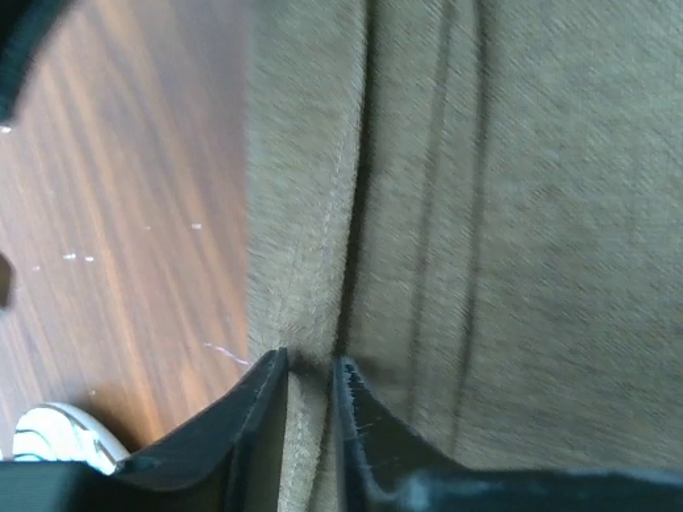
the surface at (166, 445) camera range (centimetres) ... 8
the surface at (441, 294) camera range (centimetres) ... 14
the surface at (48, 270) camera range (centimetres) ... 31
